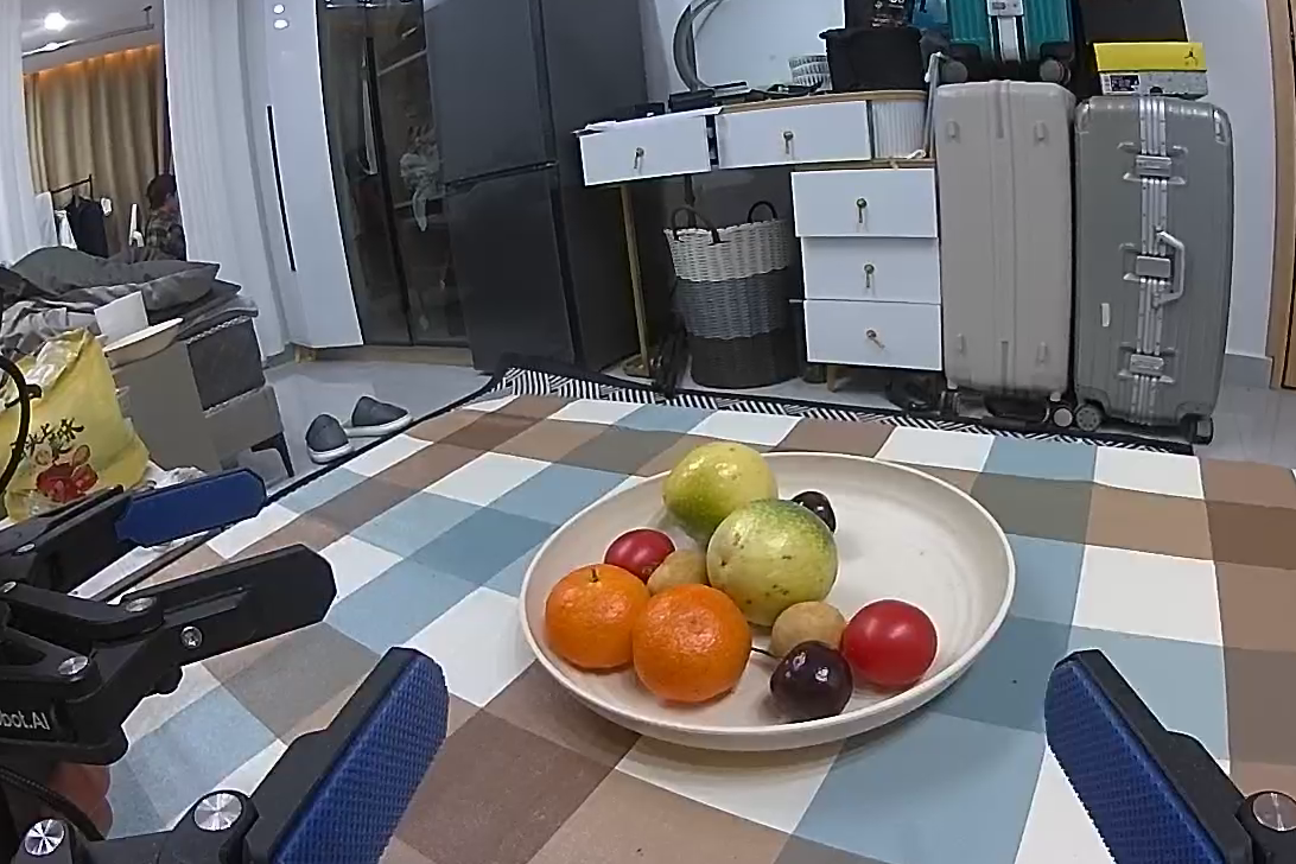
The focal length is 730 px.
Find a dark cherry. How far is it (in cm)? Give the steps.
Position in the image: (814, 675)
Opposite edges: (787, 709), (841, 656)
Size in pixels = √((841 − 787)² + (709 − 656)²) = 76 px
Physical size ≈ 2.7 cm
Distance from the camera = focal length × physical size ÷ size in pixels = 730 × 2.7 ÷ 76 = 25.9 cm
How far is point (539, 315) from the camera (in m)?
2.38
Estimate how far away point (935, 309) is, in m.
1.79
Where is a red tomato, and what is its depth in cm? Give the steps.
Position in the image: (887, 643)
Opposite edges: (865, 679), (914, 606)
Size in pixels = √((914 − 865)² + (679 − 606)²) = 88 px
Physical size ≈ 3.3 cm
Distance from the camera = focal length × physical size ÷ size in pixels = 730 × 3.3 ÷ 88 = 27.4 cm
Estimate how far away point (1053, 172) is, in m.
1.48
